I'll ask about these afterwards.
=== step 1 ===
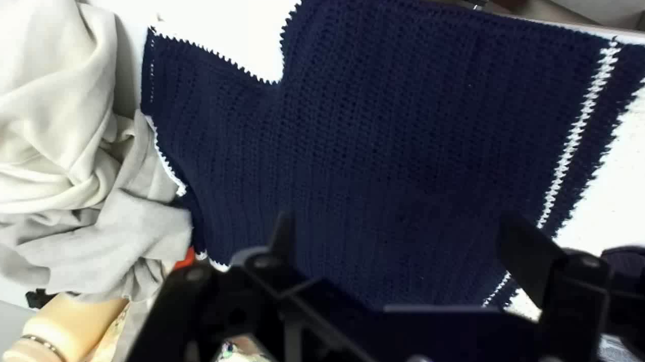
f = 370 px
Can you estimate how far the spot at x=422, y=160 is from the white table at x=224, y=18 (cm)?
27.4 cm
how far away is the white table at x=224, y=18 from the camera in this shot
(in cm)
42.5 cm
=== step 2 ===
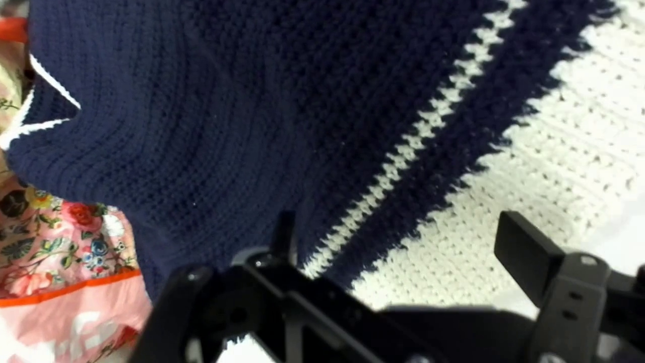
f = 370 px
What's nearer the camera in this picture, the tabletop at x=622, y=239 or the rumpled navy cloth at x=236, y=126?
the tabletop
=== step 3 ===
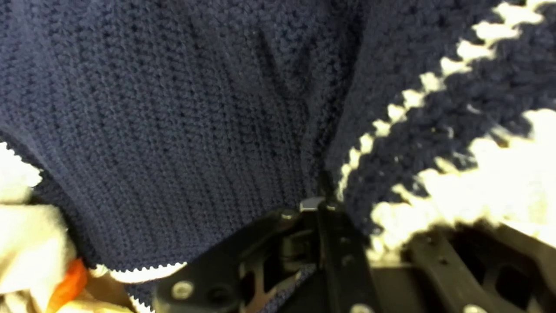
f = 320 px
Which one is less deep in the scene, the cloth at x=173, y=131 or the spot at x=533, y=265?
the spot at x=533, y=265
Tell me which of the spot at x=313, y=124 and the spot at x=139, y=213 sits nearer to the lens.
the spot at x=313, y=124
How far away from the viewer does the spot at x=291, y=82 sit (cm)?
24.8 cm
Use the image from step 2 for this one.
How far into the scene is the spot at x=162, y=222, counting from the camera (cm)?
31.0 cm
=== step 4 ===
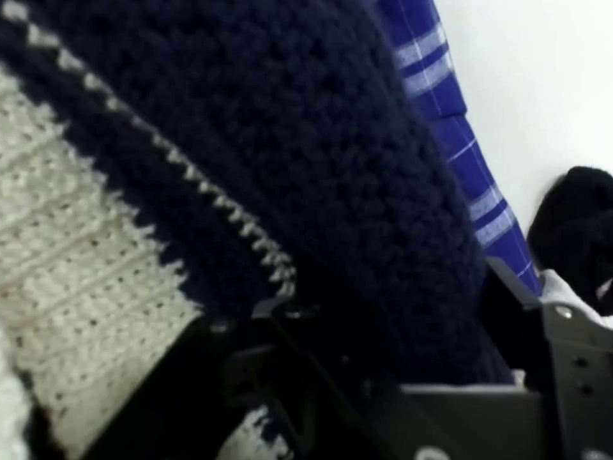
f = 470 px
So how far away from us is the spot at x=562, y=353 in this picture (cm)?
9.8 cm
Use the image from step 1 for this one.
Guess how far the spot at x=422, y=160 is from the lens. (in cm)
41.5 cm
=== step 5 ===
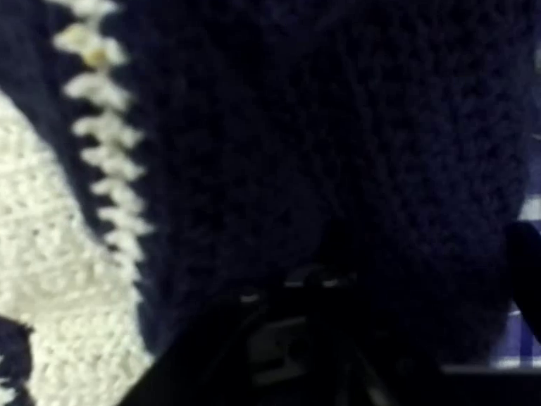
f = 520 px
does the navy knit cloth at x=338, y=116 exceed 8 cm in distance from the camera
yep
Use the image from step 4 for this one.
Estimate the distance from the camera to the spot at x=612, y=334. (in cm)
12.1 cm
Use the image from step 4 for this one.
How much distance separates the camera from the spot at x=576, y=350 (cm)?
9.9 cm
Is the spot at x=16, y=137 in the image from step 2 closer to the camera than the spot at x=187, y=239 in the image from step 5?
nope
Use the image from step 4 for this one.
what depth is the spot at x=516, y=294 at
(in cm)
13.8 cm
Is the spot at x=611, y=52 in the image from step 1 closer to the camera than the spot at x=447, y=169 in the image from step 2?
nope
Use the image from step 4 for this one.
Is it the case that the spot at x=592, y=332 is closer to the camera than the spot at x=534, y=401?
nope
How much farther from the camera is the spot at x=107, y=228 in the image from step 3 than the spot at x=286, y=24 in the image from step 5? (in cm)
20.0 cm
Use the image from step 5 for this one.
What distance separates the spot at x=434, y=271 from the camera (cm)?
14.5 cm
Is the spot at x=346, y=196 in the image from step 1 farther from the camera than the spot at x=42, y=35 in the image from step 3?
yep
